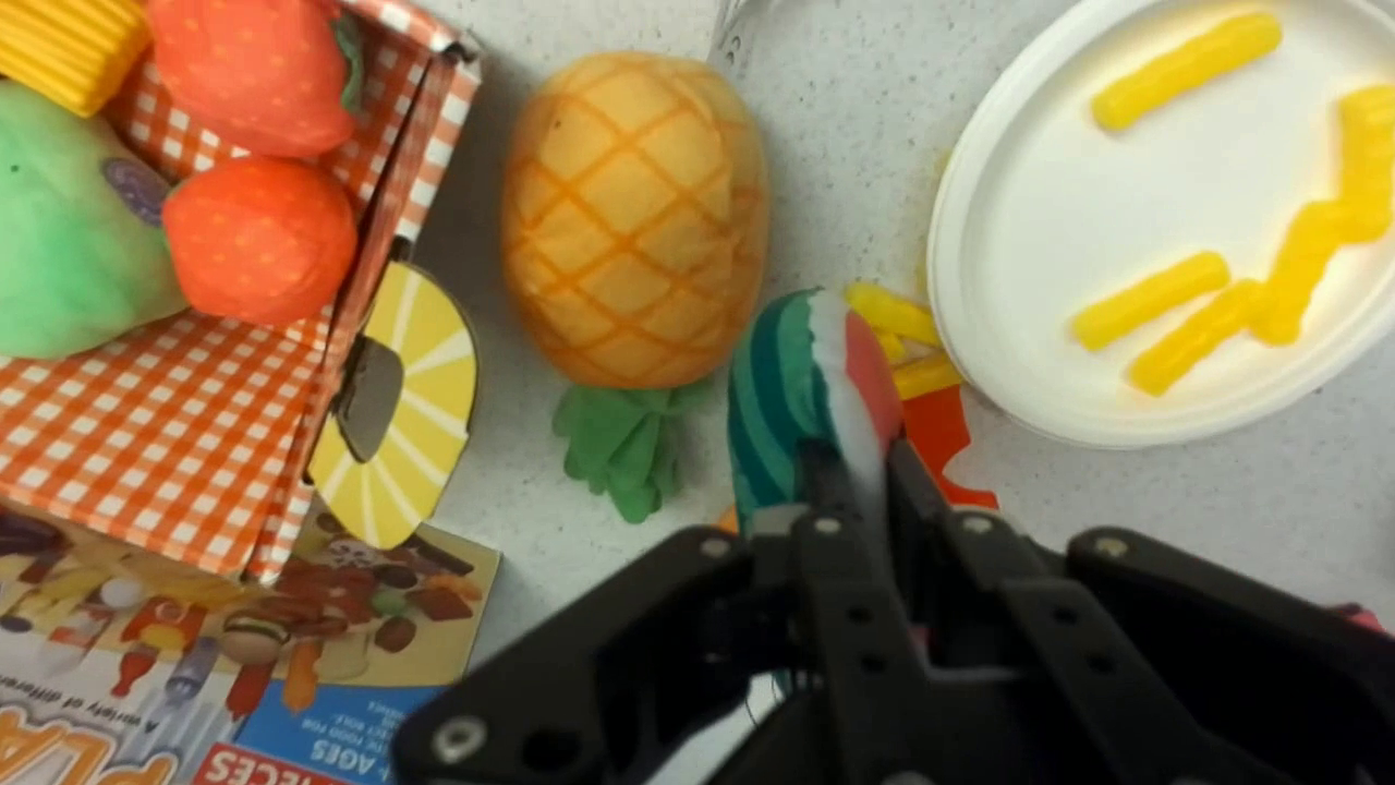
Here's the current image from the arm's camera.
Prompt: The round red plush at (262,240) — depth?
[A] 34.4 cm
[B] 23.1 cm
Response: [B]

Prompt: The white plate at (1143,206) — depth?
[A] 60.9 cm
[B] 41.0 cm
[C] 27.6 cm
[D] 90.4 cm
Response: [C]

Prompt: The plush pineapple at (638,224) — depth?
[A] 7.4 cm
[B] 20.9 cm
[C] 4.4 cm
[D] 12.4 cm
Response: [B]

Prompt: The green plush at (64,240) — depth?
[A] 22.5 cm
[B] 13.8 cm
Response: [A]

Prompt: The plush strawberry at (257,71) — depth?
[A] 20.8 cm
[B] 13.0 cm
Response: [A]

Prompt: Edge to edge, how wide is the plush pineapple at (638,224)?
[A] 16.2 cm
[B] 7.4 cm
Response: [B]

